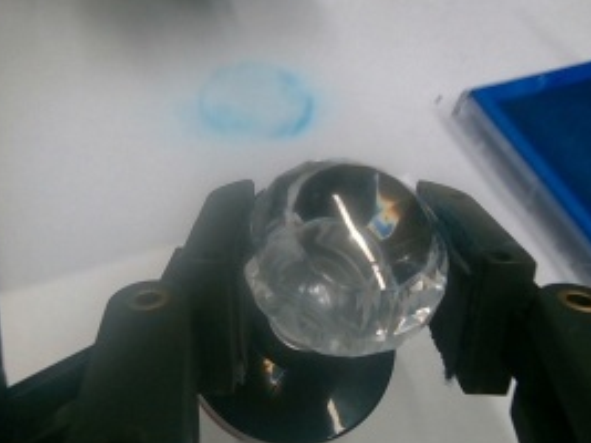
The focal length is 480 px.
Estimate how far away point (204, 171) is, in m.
0.184
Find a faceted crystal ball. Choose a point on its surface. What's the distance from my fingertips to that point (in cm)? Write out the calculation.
Where the fingertips would meet: at (333, 236), depth ≈ 11.2 cm
Faceted crystal ball: at (346, 266), depth ≈ 8.0 cm
Forward = object depth - fingertip depth = 8.0 - 11.2 = -3.2 cm
Right of the fingertips ≈ 0.0 cm
Down from the fingertips ≈ 0.3 cm
Total distance = sqrt(forward^2 + right^2 + down^2) = sqrt((-3.2)^2 + 0.0^2 + 0.3^2) = 3.2 cm
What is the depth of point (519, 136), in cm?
19.1
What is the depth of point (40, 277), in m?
0.154
